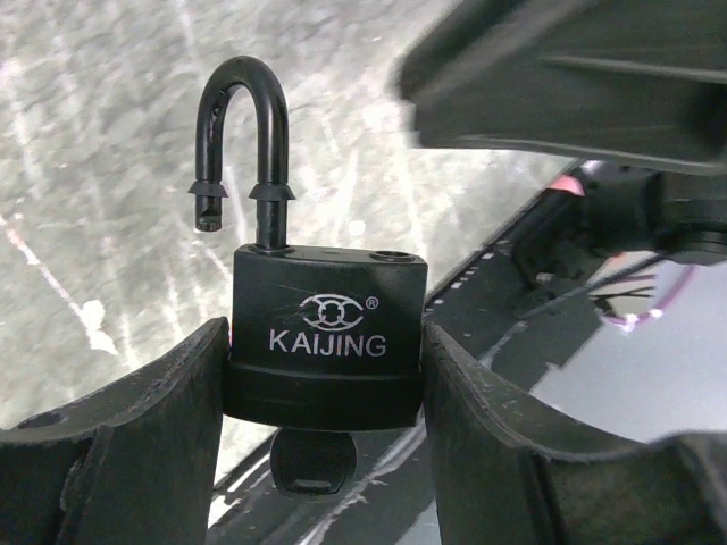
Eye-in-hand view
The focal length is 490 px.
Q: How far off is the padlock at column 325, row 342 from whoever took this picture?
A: 12.7 cm
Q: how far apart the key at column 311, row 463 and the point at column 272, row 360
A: 3.7 cm
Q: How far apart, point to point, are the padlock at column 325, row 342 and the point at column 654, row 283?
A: 45.0 cm
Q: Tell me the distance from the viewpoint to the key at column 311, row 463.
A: 14.3 cm
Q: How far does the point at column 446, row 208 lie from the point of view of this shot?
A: 38.0 cm
